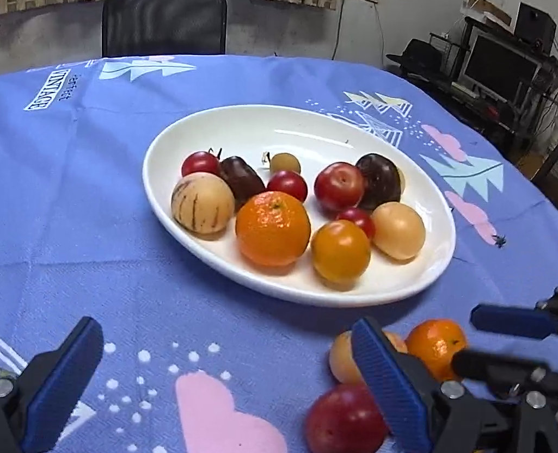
> If you measured straight from pixel (405, 213) to the black chair at (165, 22) with a ruler, what would you get, in mm? No need to be exact.
1067mm.
> Depth check: is the black chair at (165, 22) in front of pixel (92, 421) from the camera's point of view? True or false?
False.
> Could you check which is nearer to the camera, pixel (300, 134) or pixel (493, 369)?
Pixel (493, 369).
